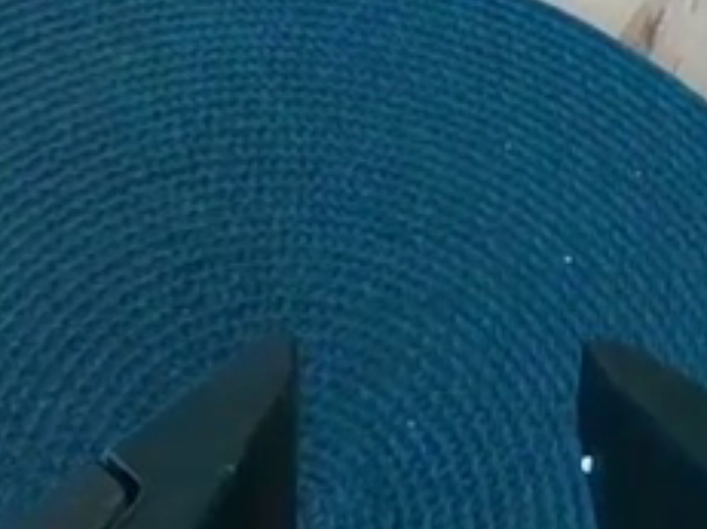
**Find a dark round mat and give the pixel.**
(301, 206)

